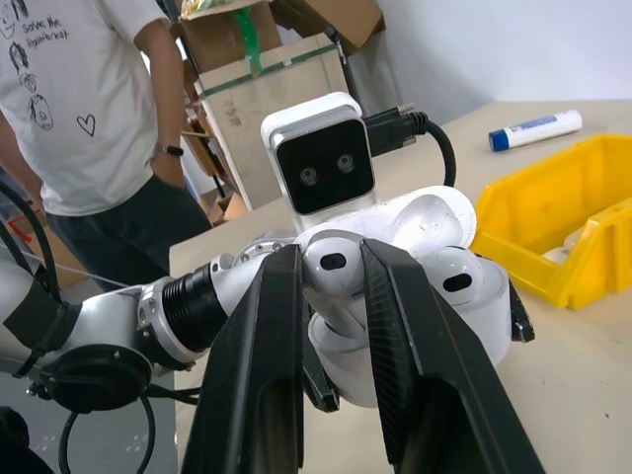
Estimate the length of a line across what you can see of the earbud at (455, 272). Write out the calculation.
Physical span: about 1.8 cm
Opposite edges: (442, 248), (471, 300)
Apparent span = sqrt((471 - 442)^2 + (300 - 248)^2) = 60 px
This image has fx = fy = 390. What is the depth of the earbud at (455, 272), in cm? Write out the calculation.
Distance from the camera = focal length * physical span / apparent span = 390 * 1.8 / 60 = 11.7 cm
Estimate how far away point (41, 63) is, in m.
0.797
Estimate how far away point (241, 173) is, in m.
1.060
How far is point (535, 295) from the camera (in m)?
0.313
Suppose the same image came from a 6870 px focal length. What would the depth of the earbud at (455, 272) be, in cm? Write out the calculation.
Distance from the camera = focal length * physical span / apparent span = 6870 * 1.8 / 60 = 206.1 cm
